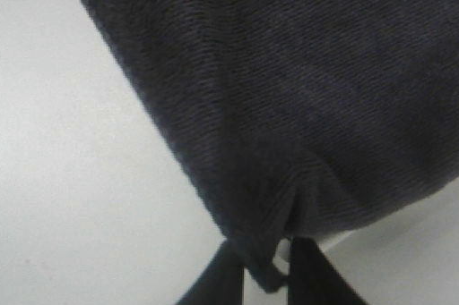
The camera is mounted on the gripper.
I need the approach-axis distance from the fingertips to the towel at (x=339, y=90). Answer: Around 2.8 centimeters forward.
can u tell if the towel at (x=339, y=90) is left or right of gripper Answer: Looks like right.
